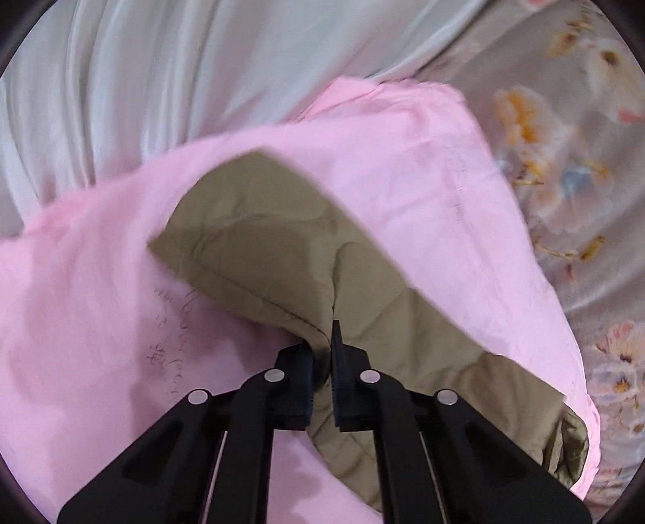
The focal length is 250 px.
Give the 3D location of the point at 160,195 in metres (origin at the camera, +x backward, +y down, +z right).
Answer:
(-0.150, -0.049, -0.118)

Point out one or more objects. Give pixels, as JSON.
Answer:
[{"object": "pink sheet", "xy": [80, 307]}]

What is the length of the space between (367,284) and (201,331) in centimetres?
10.7

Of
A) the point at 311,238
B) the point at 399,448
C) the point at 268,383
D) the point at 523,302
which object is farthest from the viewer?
the point at 523,302

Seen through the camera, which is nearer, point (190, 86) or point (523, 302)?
point (190, 86)

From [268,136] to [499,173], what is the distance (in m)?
0.385

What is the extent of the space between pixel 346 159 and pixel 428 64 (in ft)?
0.920

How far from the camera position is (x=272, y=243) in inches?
5.36

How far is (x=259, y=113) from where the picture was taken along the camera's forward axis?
208 millimetres

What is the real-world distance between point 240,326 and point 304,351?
0.177 ft

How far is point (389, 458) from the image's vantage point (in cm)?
4.4

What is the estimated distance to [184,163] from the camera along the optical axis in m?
0.164

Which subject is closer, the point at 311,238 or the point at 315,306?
the point at 315,306

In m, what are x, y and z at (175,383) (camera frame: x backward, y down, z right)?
(-0.114, 0.070, -0.085)

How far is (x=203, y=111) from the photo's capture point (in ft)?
0.545

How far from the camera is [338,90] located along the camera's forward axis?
9.10 inches

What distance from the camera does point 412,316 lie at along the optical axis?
0.559ft

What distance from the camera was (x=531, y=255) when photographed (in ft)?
1.127
